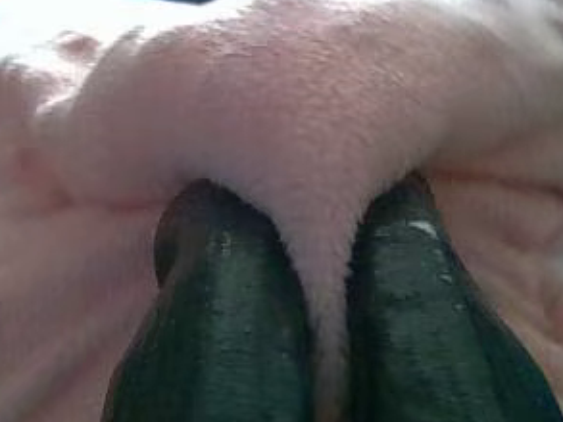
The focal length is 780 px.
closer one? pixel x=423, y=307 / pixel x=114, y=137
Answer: For pixel x=423, y=307 versus pixel x=114, y=137, closer to the camera is pixel x=423, y=307.
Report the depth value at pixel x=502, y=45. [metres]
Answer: The z-distance from the camera to pixel x=502, y=45 is 0.103 m.
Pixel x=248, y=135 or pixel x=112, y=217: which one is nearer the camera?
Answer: Between pixel x=248, y=135 and pixel x=112, y=217, the one more in the foreground is pixel x=248, y=135.
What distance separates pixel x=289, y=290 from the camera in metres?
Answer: Pixel x=289, y=290 appears at a camera distance of 0.068 m.
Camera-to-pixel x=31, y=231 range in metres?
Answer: Pixel x=31, y=231 appears at a camera distance of 0.106 m.
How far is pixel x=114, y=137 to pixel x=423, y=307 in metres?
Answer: The 3D distance between pixel x=114, y=137 and pixel x=423, y=307 comes to 0.045 m.
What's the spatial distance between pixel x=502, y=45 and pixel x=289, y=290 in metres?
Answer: The 3D distance between pixel x=502, y=45 and pixel x=289, y=290 comes to 0.053 m.
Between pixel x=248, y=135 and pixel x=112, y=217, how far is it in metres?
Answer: The straight-line distance between pixel x=112, y=217 and pixel x=248, y=135 is 0.033 m.
